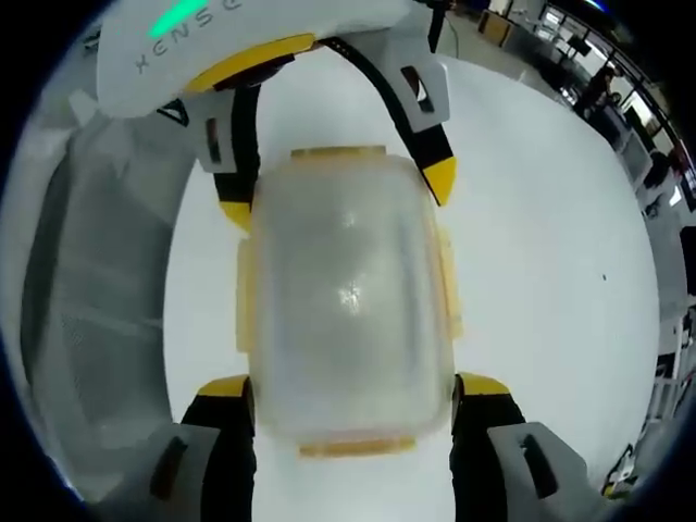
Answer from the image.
(1) Give the depth of pixel (212, 372) relative to the camera. Measure in meters. Format: JSON
Solution: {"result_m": 0.16}
(2) how far away is pixel (472, 315) from the camera in this shot
Measure in meters. Format: JSON
Solution: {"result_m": 0.18}
(3) Compute the depth of pixel (360, 410) in camera coordinates. Measure in meters. Format: JSON
Solution: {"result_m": 0.11}
(4) Range to pixel (431, 253)? Measure in meters. Format: JSON
Solution: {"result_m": 0.13}
(5) Pixel (533, 273) vs pixel (402, 244): how much deeper into the scene is the first? Measure in meters. Format: JSON
Solution: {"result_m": 0.06}
(6) Between pixel (431, 253) and pixel (533, 273), how far is it? Measure in meters. Format: JSON
Solution: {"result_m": 0.16}
(7) How far does pixel (402, 244) sit from pixel (360, 410)? Measure in meters. Format: JSON
Solution: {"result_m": 0.10}
